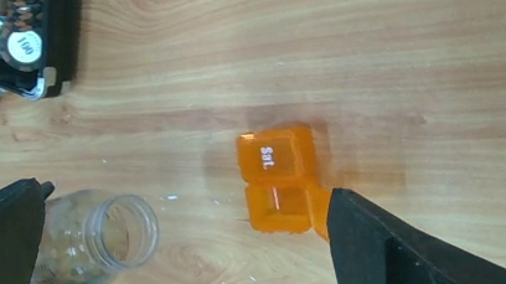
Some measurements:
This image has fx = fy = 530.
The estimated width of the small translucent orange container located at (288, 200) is 4 centimetres.
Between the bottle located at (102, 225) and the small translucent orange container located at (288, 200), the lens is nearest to the bottle.
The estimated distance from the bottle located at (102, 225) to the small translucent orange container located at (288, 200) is 11 centimetres.
